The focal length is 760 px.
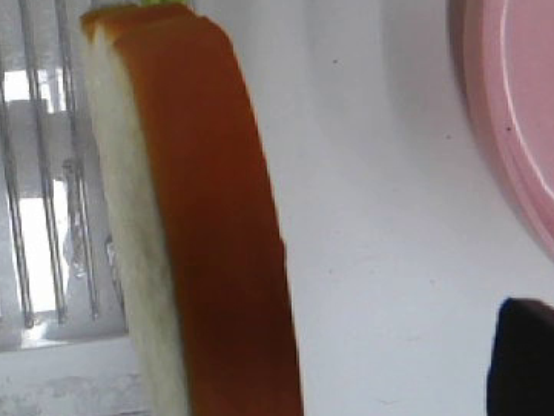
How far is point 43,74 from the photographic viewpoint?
0.233 meters

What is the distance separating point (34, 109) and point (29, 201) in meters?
0.030

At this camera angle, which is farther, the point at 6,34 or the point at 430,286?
the point at 430,286

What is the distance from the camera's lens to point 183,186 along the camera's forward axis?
11.4 cm

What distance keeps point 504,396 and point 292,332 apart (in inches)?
1.33

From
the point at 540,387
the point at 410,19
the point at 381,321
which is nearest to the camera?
the point at 540,387

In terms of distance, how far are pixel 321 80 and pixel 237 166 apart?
0.466 feet

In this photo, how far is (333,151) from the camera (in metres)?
0.258

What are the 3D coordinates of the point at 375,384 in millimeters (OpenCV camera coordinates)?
(34, 62, 278)

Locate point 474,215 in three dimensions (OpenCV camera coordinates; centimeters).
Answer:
(6.8, 0.2, 27.2)

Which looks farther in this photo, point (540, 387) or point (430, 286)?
point (430, 286)

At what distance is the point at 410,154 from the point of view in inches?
10.36

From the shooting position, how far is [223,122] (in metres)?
0.117

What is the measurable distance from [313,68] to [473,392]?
13.0 centimetres

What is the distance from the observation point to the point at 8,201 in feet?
0.785

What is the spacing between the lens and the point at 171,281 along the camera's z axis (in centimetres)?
11.5

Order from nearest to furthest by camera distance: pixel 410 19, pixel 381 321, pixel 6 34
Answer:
pixel 6 34
pixel 410 19
pixel 381 321

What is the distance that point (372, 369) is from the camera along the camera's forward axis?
27.7cm

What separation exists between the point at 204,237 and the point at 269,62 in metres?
0.144

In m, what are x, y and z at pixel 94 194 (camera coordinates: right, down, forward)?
(-0.060, -0.004, 0.244)

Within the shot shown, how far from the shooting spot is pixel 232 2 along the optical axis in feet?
0.791

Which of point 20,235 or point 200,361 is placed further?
point 20,235
